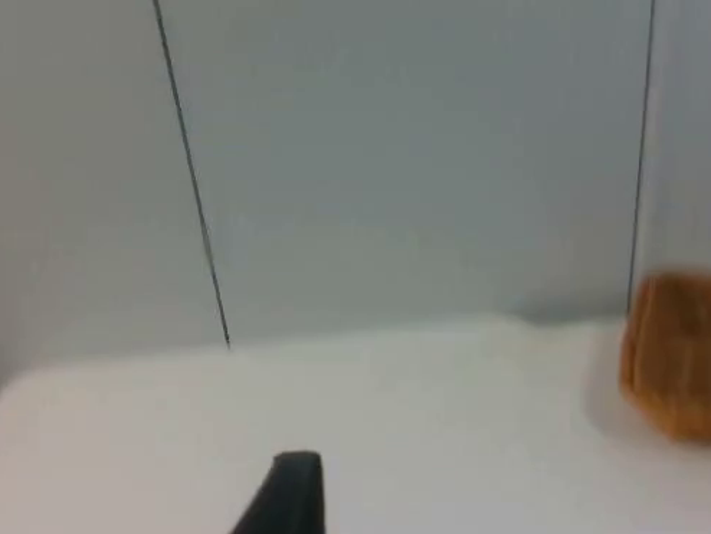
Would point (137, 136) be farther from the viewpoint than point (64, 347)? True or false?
false

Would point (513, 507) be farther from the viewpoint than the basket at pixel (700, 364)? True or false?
false

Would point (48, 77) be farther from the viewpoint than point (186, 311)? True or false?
false

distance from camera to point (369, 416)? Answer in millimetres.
760

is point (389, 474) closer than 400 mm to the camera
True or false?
false

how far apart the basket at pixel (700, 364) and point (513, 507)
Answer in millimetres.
239

